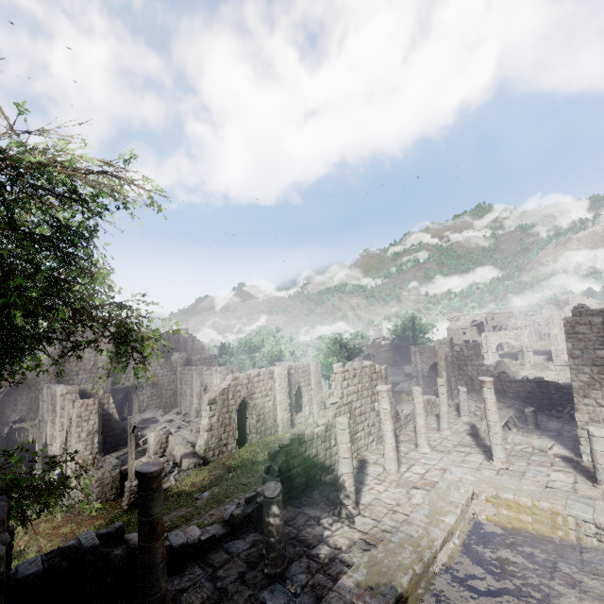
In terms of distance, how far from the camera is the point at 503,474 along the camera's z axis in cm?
1305

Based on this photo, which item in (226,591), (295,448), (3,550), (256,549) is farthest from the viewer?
(295,448)

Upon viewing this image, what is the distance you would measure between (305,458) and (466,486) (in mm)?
6447

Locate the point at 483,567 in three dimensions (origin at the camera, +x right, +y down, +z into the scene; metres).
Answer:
(5.19, 7.59, 8.63)

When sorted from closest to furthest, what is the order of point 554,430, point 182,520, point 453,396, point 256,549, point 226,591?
point 226,591 < point 256,549 < point 182,520 < point 554,430 < point 453,396

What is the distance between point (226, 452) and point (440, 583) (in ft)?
60.9

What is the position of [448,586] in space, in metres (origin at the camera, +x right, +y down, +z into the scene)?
(3.89, 7.54, 8.01)

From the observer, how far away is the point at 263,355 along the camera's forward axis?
3978 cm

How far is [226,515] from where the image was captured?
10781 mm

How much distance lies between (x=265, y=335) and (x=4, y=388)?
33219mm

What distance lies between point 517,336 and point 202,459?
59.4 metres

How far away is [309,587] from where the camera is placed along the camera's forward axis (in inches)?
316

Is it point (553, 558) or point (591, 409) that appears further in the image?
point (591, 409)

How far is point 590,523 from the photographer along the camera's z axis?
9.43 metres

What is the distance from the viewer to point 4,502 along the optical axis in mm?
4012

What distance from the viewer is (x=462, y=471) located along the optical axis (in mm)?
12883

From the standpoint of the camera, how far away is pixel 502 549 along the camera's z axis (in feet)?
30.1

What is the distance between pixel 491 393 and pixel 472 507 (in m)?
4.95

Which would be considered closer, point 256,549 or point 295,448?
point 256,549

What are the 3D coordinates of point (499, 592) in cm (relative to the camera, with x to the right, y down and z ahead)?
(510, 749, 780)

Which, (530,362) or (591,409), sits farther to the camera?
(530,362)

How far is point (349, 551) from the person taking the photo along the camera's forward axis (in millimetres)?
9250

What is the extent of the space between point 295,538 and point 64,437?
23.4 meters
